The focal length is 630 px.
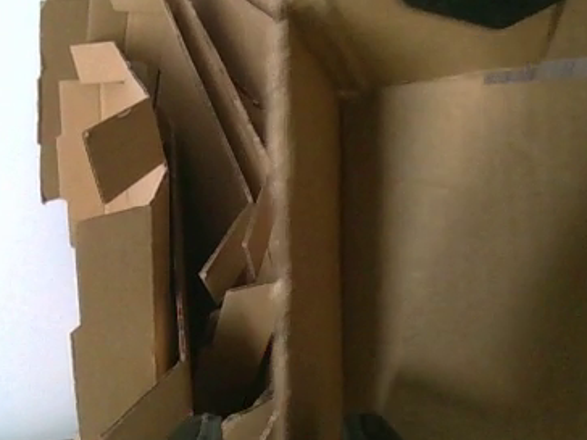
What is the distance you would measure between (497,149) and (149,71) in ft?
1.21

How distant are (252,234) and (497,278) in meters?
0.16

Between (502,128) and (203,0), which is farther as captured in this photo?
(203,0)

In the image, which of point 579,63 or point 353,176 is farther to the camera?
point 353,176

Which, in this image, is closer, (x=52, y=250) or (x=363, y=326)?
(x=363, y=326)

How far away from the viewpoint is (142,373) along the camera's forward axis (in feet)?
0.77

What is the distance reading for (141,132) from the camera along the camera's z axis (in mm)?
234

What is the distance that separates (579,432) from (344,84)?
0.07 meters

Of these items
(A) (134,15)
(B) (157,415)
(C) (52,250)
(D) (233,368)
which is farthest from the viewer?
(C) (52,250)

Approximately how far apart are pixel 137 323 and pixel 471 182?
15.1 centimetres

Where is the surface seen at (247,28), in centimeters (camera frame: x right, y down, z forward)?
(-2.3, -9.7, 32.0)

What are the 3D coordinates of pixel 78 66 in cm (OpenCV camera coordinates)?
(-14.8, -10.5, 43.0)

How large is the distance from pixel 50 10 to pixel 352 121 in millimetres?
417

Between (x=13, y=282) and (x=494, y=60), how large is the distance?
59.3 cm

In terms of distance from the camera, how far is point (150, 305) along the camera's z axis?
0.23 m

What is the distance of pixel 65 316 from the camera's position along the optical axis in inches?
25.83

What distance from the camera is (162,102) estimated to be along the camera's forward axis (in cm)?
42.5

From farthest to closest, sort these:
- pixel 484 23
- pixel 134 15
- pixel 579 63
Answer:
pixel 134 15 > pixel 579 63 > pixel 484 23

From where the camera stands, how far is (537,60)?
4.19 inches

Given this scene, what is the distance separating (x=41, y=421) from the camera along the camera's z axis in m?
0.72

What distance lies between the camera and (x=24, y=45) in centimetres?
49.4

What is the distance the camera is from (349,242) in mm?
126

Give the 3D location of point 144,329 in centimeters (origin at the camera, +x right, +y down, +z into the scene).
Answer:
(-5.5, 4.0, 23.1)
